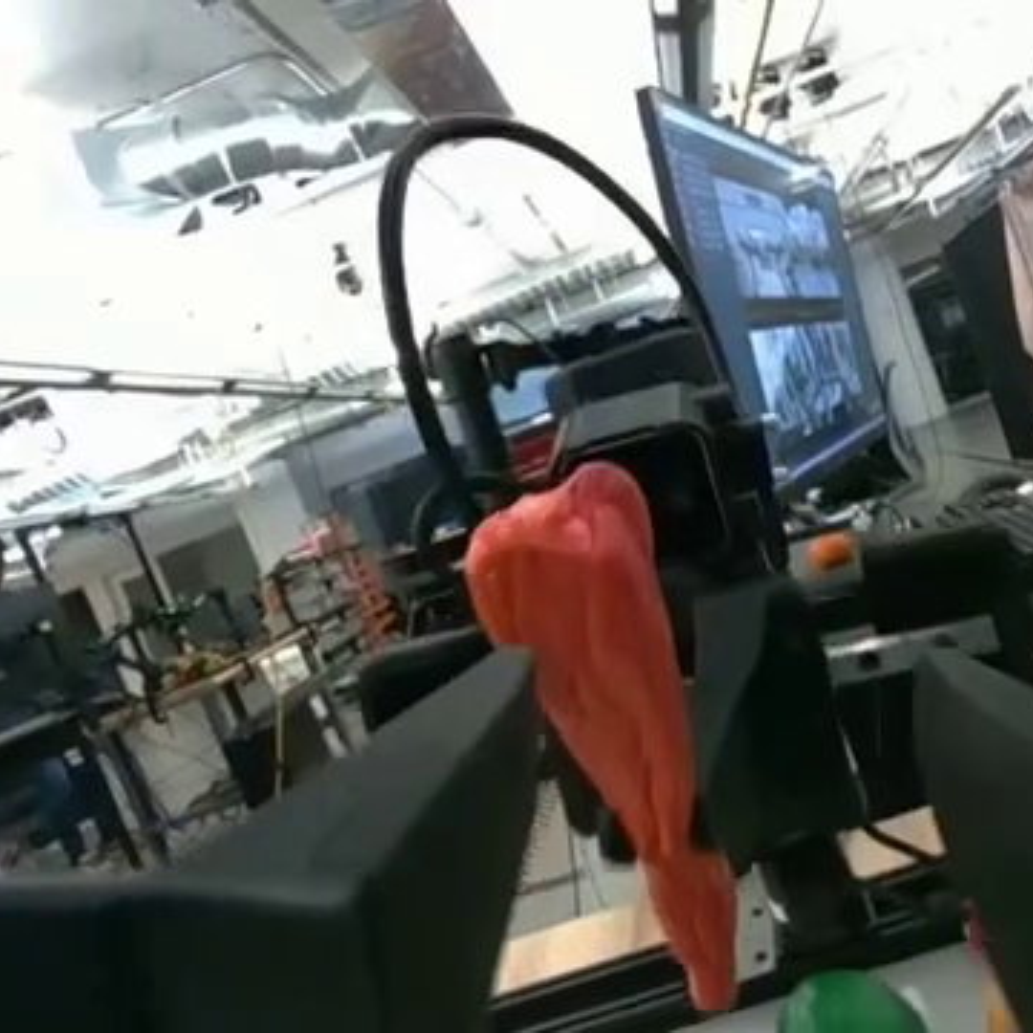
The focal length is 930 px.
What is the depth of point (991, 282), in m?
4.879
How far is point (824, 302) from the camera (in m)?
1.190
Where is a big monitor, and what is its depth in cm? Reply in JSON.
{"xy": [747, 196], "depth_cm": 100.3}
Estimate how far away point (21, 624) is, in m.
3.572
